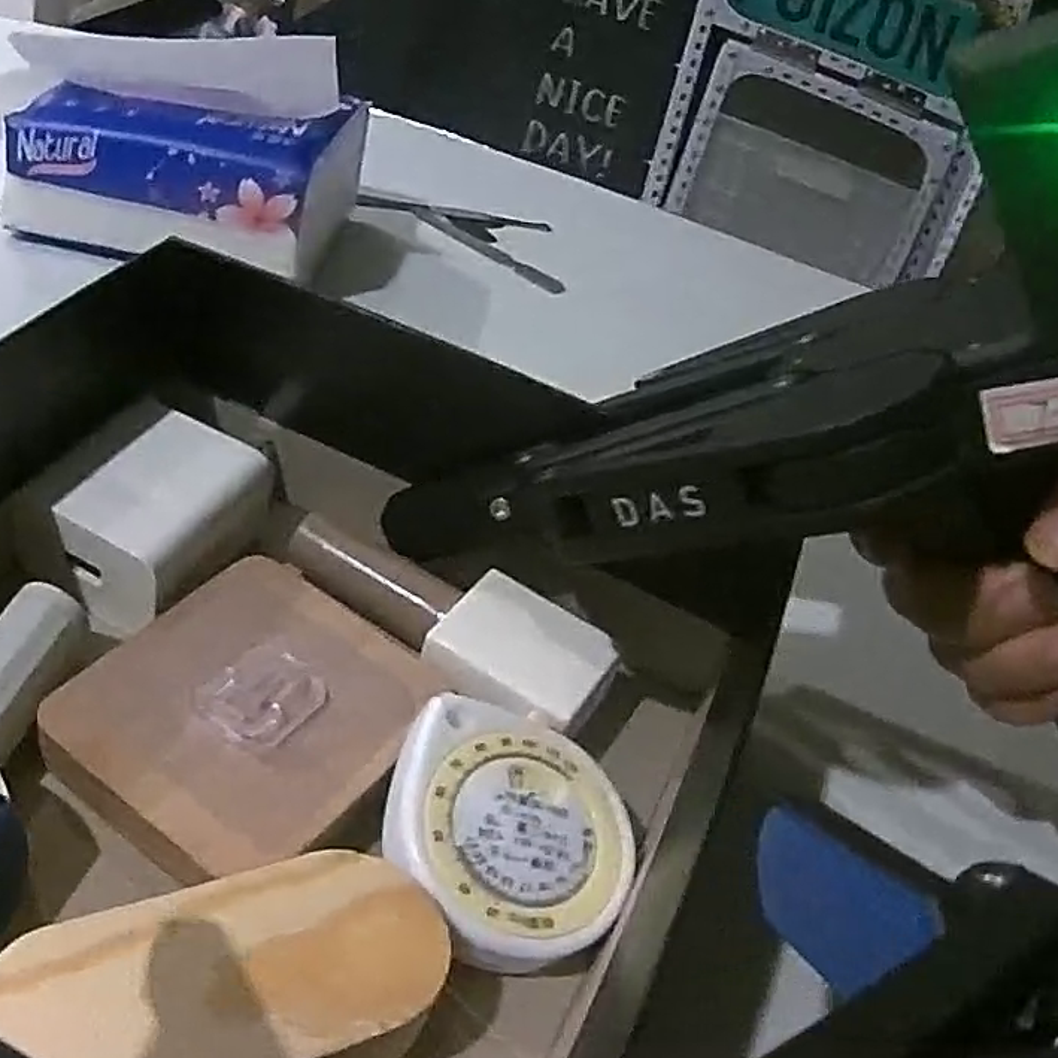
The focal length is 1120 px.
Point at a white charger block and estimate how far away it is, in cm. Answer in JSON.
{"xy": [508, 645], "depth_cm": 24.8}
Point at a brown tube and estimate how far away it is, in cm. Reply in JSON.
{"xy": [358, 572], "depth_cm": 26.6}
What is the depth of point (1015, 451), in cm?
17.7
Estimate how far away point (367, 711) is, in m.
0.235
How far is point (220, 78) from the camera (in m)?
0.347
